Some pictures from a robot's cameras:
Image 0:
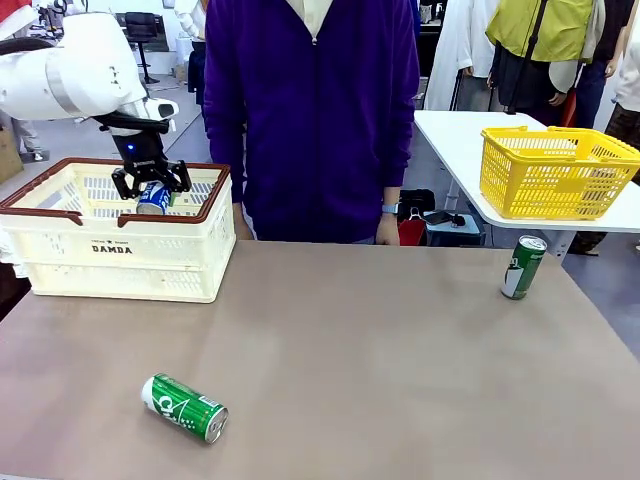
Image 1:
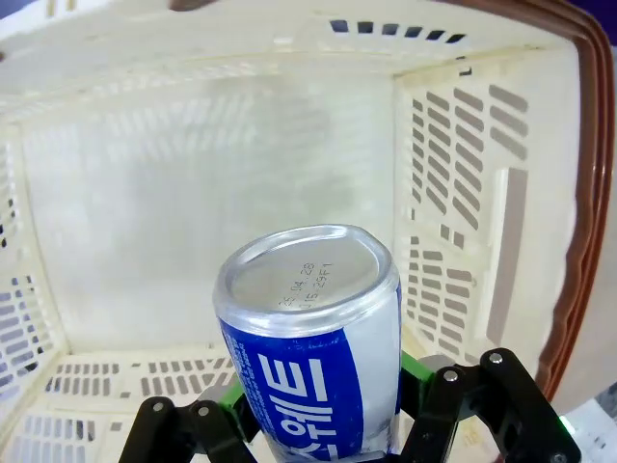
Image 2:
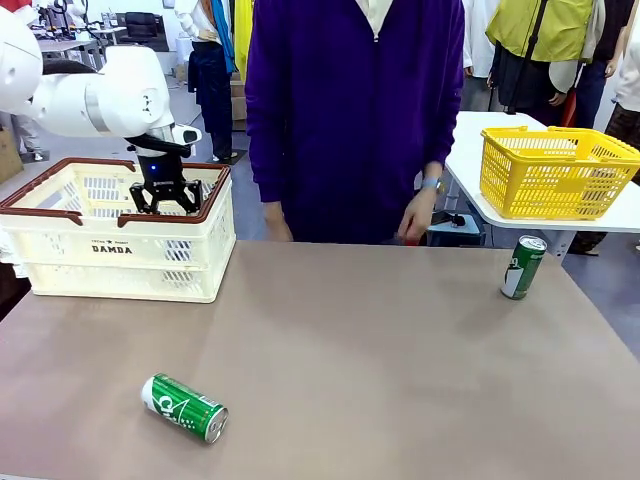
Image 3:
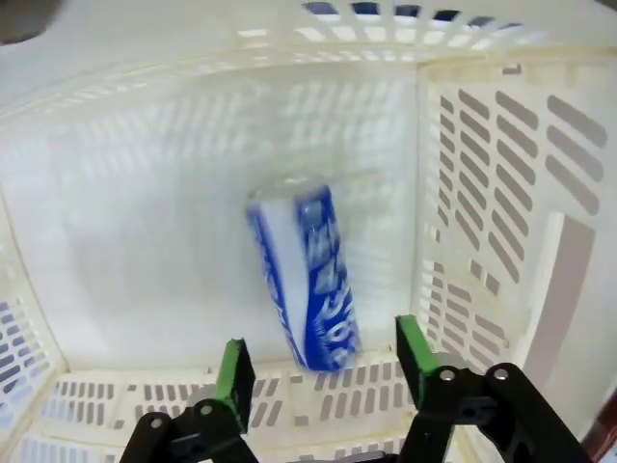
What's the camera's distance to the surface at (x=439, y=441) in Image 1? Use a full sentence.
The surface at (x=439, y=441) in Image 1 has a depth from the camera of 7.5 cm.
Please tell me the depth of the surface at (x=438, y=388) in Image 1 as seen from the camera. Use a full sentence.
From where the picture was taken, the surface at (x=438, y=388) in Image 1 is about 9.6 cm away.
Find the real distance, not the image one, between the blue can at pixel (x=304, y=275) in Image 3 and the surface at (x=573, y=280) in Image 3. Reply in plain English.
Straight-line distance, the blue can at pixel (x=304, y=275) in Image 3 to the surface at (x=573, y=280) in Image 3: 14.3 cm.
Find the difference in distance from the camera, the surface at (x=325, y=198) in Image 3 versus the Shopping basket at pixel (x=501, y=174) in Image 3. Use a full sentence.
The camera's distance to the surface at (x=325, y=198) in Image 3 is greater than its distance to the Shopping basket at pixel (x=501, y=174) in Image 3 by 6.3 cm.
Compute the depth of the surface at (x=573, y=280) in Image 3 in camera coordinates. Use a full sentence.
The distance between the lens and the surface at (x=573, y=280) in Image 3 is 10.4 cm.
